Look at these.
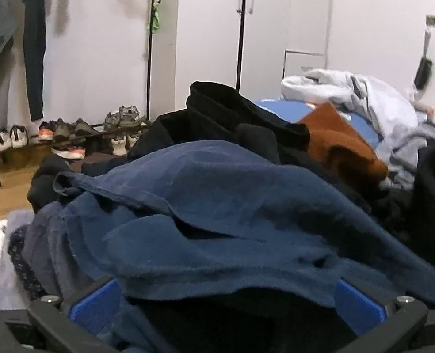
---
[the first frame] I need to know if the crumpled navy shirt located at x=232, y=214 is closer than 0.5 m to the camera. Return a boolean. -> true
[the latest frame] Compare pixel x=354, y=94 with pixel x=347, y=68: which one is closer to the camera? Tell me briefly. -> pixel x=354, y=94
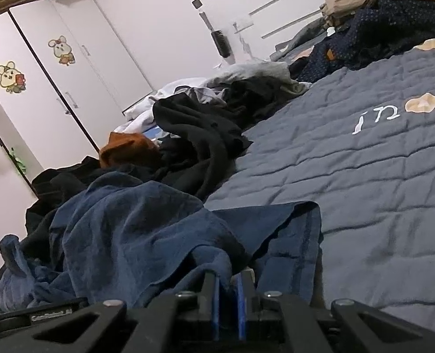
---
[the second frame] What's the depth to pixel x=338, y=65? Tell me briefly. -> 0.85 m, roughly.
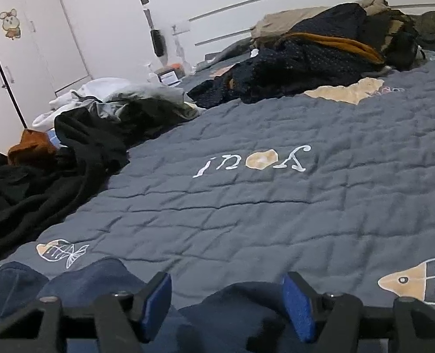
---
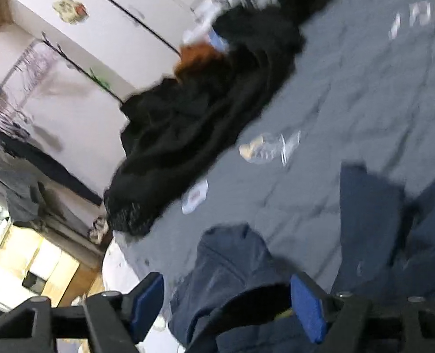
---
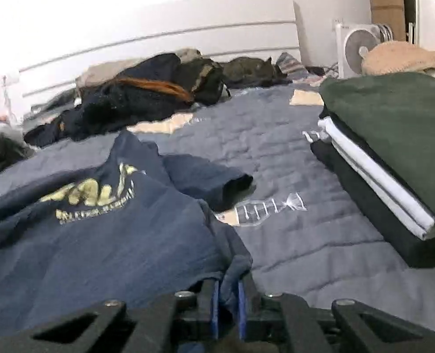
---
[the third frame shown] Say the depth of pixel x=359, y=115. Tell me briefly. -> Looks like 0.60 m.
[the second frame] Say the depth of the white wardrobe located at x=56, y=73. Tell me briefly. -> Estimated at 2.05 m.
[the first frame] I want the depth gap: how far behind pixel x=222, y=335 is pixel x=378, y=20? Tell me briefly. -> Pixel x=378, y=20 sits 1.63 m further back.
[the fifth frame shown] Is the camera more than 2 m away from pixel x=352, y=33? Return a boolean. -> false
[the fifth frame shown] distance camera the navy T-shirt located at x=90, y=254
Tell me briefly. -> 0.35 m, roughly.
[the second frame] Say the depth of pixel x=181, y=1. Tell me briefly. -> Somewhere near 2.06 m.
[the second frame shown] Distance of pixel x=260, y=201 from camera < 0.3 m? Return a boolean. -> false
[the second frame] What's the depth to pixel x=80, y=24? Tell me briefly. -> About 2.27 m from the camera.
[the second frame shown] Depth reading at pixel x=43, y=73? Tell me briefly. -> Somewhere near 1.97 m.
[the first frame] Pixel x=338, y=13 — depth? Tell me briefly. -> Approximately 2.06 m.
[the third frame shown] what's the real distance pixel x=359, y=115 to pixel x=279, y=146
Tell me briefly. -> About 0.18 m.
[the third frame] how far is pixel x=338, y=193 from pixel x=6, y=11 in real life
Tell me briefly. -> About 2.58 m, straight-line.
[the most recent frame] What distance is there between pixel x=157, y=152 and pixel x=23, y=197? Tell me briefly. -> Approximately 0.26 m.
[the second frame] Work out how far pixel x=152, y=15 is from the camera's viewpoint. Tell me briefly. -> Roughly 2.25 m.
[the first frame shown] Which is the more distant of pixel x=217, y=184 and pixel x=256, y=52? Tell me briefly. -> Farther: pixel x=256, y=52
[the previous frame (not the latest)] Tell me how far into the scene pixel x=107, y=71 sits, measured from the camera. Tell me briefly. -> Somewhere near 2.14 m.
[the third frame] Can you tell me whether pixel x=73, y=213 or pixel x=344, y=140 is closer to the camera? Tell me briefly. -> Pixel x=344, y=140 is closer.
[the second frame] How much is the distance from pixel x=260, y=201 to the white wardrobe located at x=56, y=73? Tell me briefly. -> Somewhere around 2.15 m.
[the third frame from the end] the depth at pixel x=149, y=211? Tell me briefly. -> 0.53 m from the camera.
